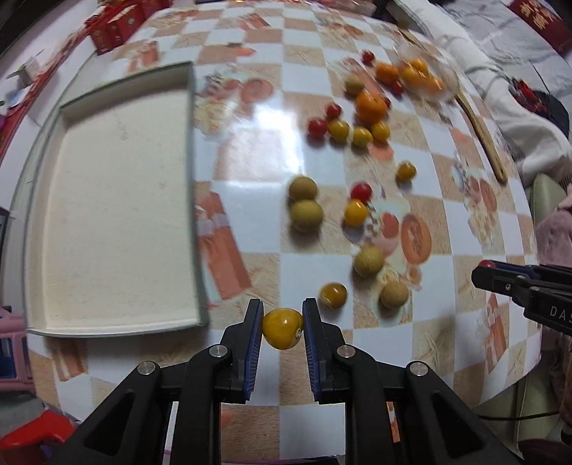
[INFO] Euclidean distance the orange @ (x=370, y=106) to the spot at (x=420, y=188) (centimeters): 11
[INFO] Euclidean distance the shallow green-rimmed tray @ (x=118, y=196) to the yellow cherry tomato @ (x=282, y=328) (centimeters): 20
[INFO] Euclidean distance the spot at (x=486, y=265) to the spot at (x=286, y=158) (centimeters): 21
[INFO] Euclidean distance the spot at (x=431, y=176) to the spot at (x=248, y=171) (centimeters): 21
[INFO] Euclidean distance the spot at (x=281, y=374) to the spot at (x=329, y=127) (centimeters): 24
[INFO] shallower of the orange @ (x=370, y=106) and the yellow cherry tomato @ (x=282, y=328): yellow cherry tomato
